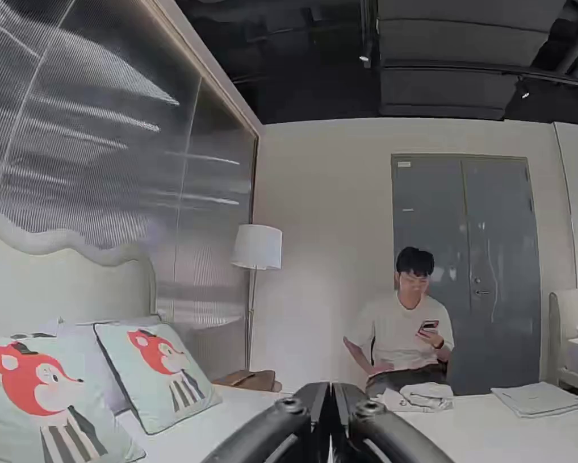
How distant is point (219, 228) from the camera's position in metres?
2.582

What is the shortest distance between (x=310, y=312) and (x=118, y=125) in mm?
2195

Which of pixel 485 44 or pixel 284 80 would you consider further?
pixel 284 80

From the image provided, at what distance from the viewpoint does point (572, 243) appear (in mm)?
2341

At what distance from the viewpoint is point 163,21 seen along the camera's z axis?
5.702 ft

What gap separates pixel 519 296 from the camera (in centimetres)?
242.6

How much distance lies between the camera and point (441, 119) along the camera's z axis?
296.0 centimetres

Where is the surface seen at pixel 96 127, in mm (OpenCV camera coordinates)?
(-937, -499, 1348)

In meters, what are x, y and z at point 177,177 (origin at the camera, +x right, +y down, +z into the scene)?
(-0.735, -0.356, 2.052)

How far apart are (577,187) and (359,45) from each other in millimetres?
2855

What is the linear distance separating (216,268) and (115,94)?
1.472 metres

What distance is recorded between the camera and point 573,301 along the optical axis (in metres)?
2.078

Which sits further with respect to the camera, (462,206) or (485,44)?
(462,206)

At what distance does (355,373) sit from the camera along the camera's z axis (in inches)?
105.38

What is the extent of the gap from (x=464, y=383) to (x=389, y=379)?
5.160 ft

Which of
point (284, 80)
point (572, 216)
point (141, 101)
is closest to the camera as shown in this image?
point (141, 101)

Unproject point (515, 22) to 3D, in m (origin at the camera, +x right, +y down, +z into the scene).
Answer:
(1.505, -1.526, 1.575)

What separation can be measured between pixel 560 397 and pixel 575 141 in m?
3.160

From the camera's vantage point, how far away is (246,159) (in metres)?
3.206

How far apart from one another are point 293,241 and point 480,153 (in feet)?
6.831

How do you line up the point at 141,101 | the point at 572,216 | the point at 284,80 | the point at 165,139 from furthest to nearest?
the point at 284,80 → the point at 572,216 → the point at 165,139 → the point at 141,101

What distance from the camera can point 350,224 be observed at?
2988mm

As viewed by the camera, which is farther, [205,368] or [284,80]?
[284,80]
